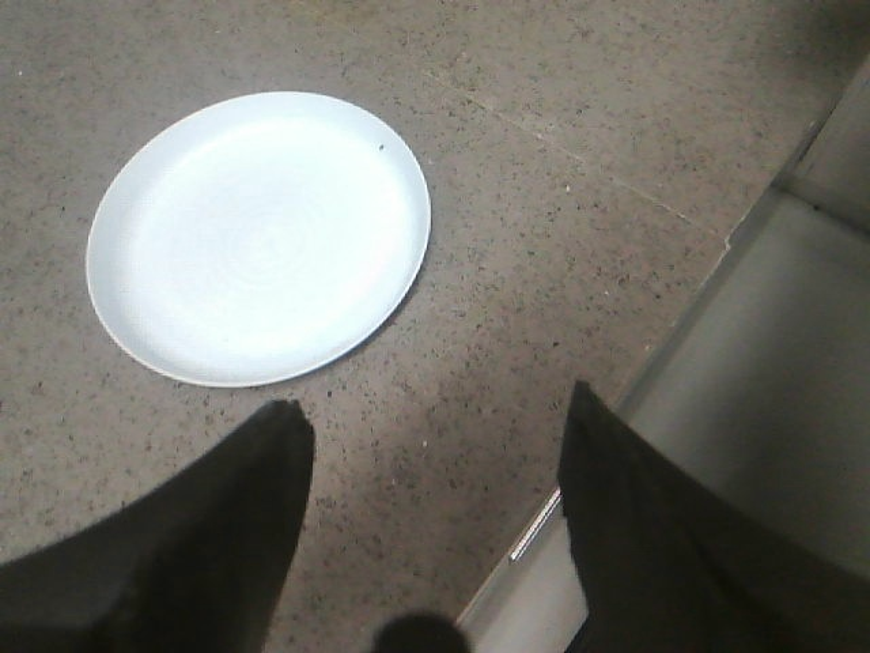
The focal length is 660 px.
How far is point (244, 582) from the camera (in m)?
0.091
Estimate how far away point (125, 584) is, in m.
0.065
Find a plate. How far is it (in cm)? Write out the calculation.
Position in the image: (258, 238)
Edge pixels: (99, 319), (416, 160)
Apparent size = sqrt((416 - 99)**2 + (319 - 160)**2) = 355 px
Physical size ~ 18.2 cm
Depth = focal length * physical size / apparent size = 660 * 18.2 / 355 = 33.8 cm
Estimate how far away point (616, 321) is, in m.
0.334
